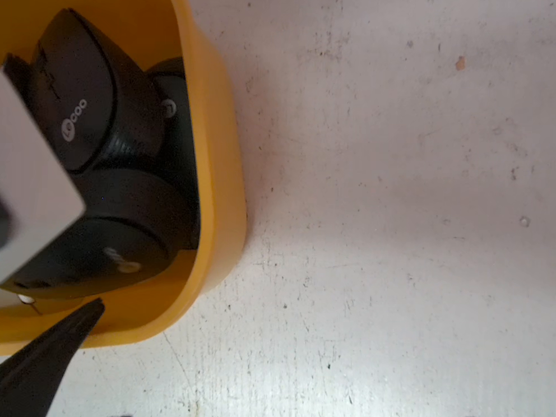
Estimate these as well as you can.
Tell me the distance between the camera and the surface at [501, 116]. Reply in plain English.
Along the camera's viewing axis, the surface at [501, 116] is 7.1 inches out.
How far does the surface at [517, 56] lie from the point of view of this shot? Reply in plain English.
The distance from the camera to the surface at [517, 56] is 7.0 inches.
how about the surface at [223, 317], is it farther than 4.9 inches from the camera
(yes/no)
yes
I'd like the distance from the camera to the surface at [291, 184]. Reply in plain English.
The photo places the surface at [291, 184] at a depth of 8.3 inches.
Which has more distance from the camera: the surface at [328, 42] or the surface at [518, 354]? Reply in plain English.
Seen from the camera, of the surface at [518, 354] and the surface at [328, 42] the further one is the surface at [328, 42].
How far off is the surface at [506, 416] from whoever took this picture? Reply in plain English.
Measured from the camera, the surface at [506, 416] is 6.8 inches away.
